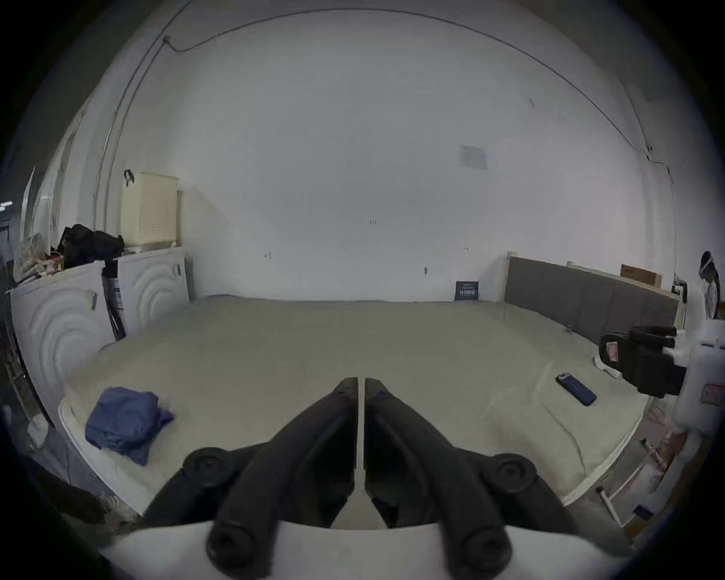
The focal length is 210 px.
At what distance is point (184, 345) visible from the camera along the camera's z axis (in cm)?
57.1

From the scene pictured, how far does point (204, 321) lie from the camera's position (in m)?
0.788

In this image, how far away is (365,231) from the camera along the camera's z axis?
48.63 inches

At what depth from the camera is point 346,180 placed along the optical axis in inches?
45.71

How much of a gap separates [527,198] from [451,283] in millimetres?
938

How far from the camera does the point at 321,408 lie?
0.079 metres

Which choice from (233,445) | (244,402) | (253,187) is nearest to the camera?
(233,445)

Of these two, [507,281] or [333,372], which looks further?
[507,281]

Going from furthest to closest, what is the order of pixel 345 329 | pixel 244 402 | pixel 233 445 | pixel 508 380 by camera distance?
pixel 345 329, pixel 508 380, pixel 244 402, pixel 233 445

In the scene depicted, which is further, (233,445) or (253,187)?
(253,187)

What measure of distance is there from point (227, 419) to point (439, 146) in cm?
163.3

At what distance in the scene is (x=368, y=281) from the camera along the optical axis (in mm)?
1302

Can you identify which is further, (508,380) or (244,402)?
(508,380)

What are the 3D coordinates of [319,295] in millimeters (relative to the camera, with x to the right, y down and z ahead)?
(-270, 26, 1305)

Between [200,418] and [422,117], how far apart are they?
5.792 ft

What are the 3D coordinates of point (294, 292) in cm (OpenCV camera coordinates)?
(-42.9, 0.7, 129.6)

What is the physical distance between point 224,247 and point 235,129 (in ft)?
2.768

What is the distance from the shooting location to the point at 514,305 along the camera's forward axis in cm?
113.0

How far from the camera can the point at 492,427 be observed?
340 millimetres

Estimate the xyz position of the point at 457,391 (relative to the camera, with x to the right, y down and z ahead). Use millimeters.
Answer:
(239, 253, 470)

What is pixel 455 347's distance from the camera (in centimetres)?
68.9

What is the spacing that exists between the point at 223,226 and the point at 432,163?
1408mm

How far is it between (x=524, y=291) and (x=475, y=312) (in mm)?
385
